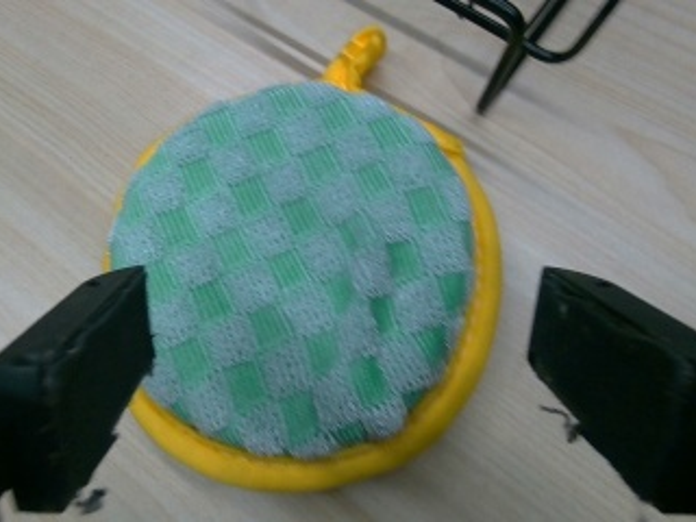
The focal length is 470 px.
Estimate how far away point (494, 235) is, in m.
0.138
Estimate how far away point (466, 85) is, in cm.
17.1
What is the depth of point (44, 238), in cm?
16.6
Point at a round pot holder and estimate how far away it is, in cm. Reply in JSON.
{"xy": [305, 222], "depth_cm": 12.7}
